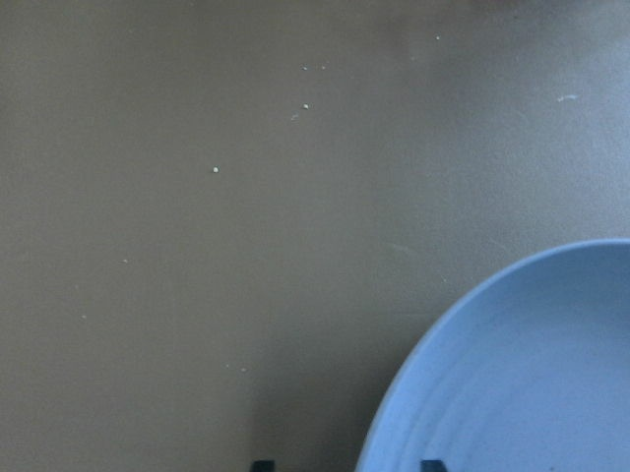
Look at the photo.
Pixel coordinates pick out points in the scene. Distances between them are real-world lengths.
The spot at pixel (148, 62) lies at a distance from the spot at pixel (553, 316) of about 0.199 m.
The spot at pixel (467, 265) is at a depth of 0.193 m.
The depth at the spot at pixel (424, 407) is 0.168 m.
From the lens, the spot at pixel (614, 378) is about 0.189 m away.
